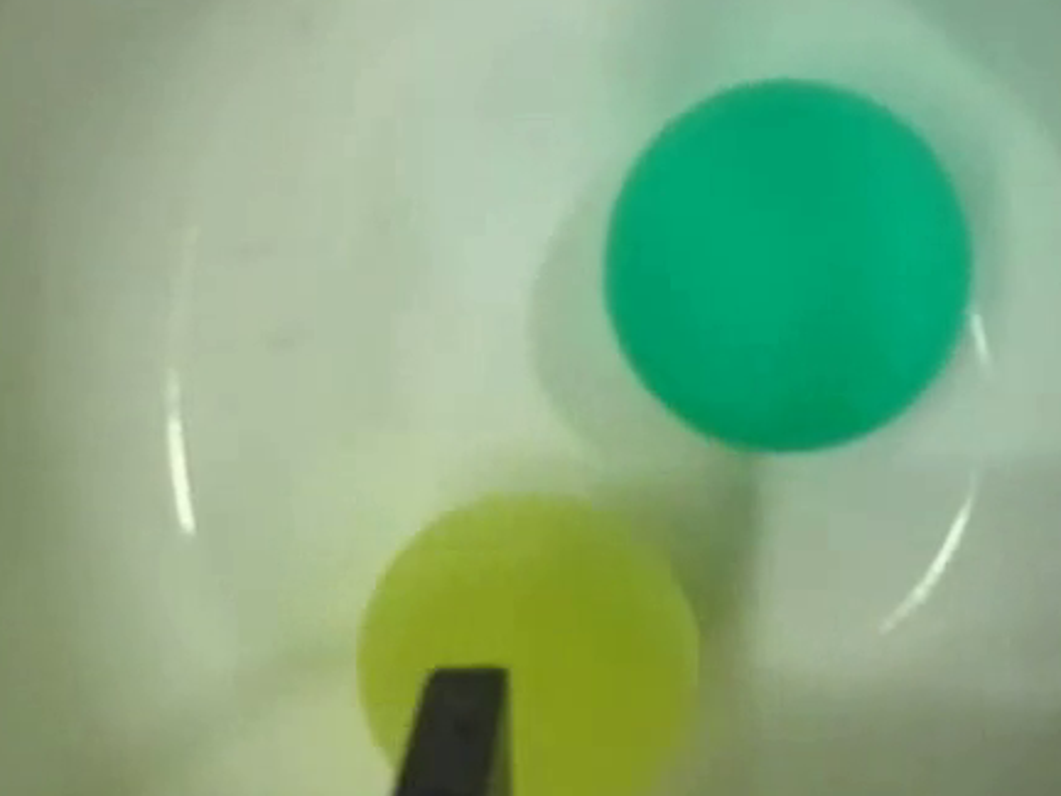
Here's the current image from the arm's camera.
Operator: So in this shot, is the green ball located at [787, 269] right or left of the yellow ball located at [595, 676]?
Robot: right
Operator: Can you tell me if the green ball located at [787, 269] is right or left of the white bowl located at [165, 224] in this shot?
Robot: right
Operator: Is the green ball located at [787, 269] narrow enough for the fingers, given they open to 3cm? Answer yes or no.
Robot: no
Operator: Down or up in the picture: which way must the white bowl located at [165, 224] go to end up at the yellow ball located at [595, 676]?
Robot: down
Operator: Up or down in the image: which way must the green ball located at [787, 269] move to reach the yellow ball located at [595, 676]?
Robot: down
